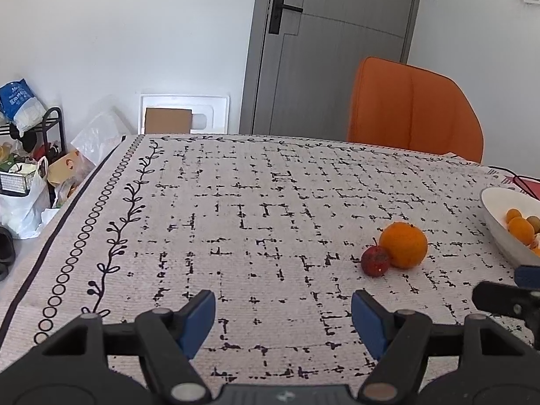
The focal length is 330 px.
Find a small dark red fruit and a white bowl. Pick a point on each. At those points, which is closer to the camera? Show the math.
Small dark red fruit: pixel (375, 261), depth ≈ 25.3 cm
White bowl: pixel (497, 200), depth ≈ 38.2 cm
Comparison: 25.3 < 38.2
Answer: small dark red fruit
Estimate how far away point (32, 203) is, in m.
1.18
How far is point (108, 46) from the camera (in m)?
1.31
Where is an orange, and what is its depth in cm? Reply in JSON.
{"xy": [404, 241], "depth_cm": 25.9}
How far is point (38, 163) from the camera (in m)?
1.18
